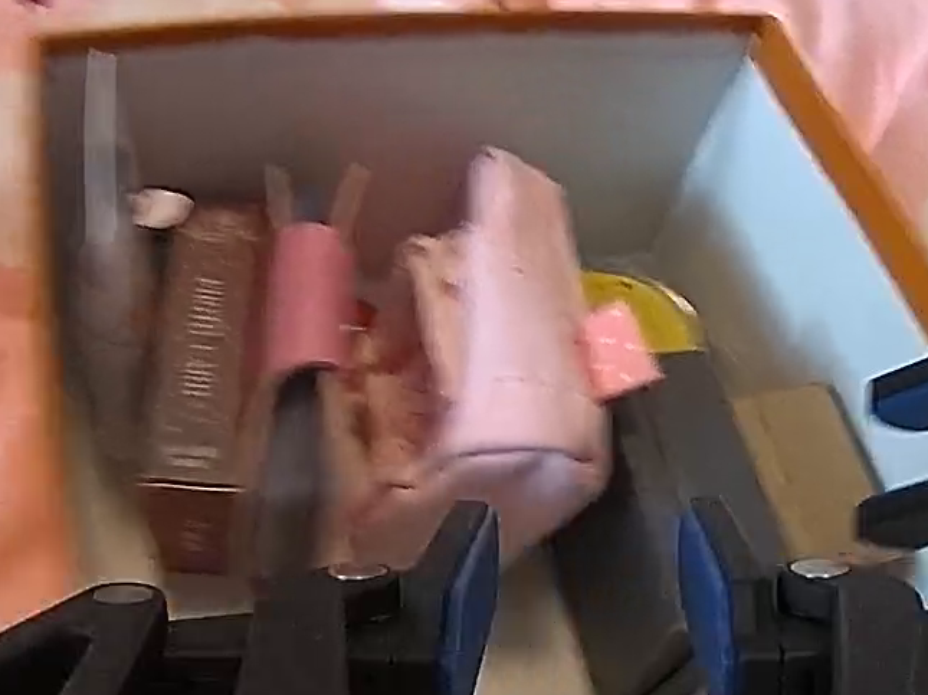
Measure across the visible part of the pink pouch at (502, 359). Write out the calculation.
Real size ≈ 5.6 cm
Endpoints: (362, 356), (586, 362)
Size in the image = √((586 − 362)² + (362 − 356)²) = 224 px
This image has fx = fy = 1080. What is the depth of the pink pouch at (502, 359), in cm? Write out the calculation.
Depth = focal length × real size ÷ size in the image = 1080 × 5.6 ÷ 224 = 27.0 cm
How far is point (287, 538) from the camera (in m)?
0.245
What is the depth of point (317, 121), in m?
0.284
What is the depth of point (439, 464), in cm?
24.0
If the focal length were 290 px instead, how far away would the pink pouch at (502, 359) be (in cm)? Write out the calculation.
Depth = focal length × real size ÷ size in the image = 290 × 5.6 ÷ 224 = 7.2 cm
